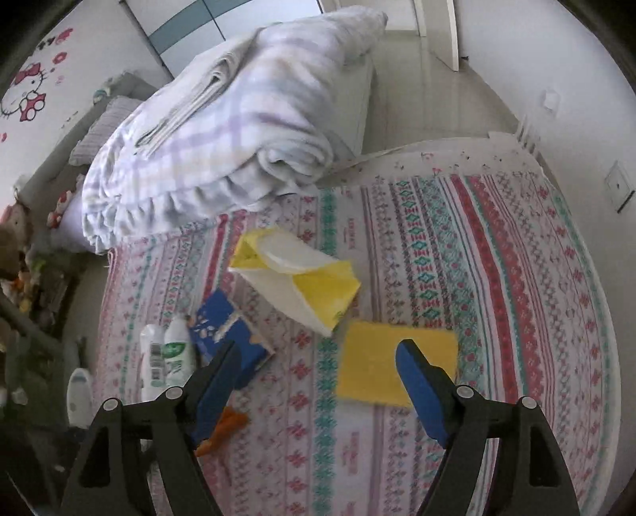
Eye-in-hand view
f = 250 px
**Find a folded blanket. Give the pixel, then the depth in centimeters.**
(223, 131), 19.5 cm

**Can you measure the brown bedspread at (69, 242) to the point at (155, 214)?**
Not in frame

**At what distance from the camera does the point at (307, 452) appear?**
Around 17.4 cm

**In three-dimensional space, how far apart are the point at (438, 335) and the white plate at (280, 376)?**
No white plate in view

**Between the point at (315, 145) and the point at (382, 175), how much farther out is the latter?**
Around 9.4 cm

